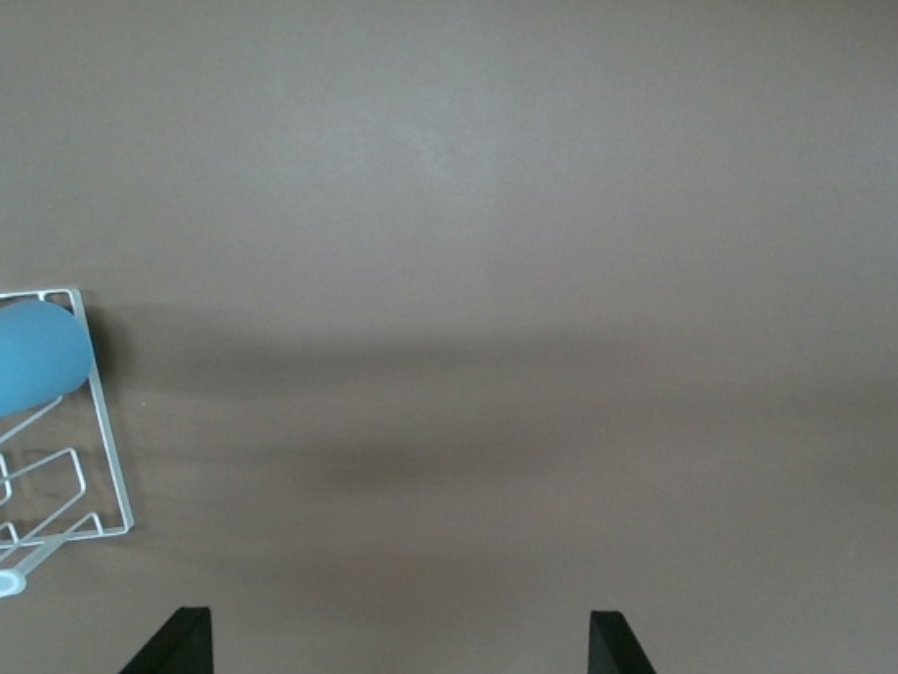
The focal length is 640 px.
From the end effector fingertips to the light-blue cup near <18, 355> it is 41.8 cm.
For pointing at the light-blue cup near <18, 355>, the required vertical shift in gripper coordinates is up.
